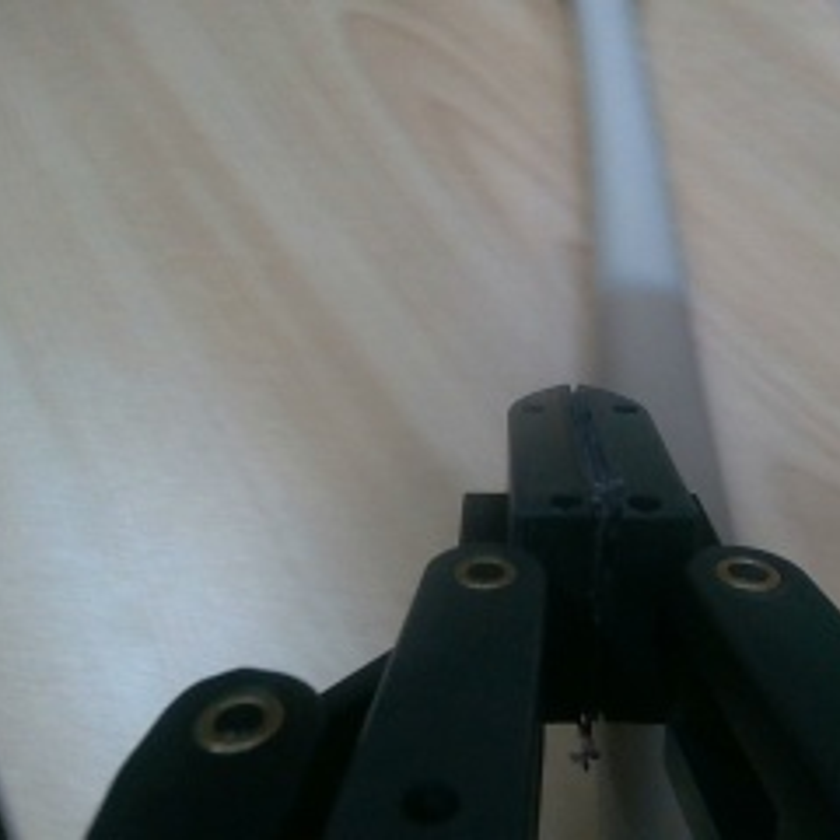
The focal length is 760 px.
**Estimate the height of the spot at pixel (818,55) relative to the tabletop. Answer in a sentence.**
Measured up from the tabletop, the spot at pixel (818,55) is at 0.000 m.

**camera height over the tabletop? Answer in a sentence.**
The camera is 0.119 m above the tabletop.

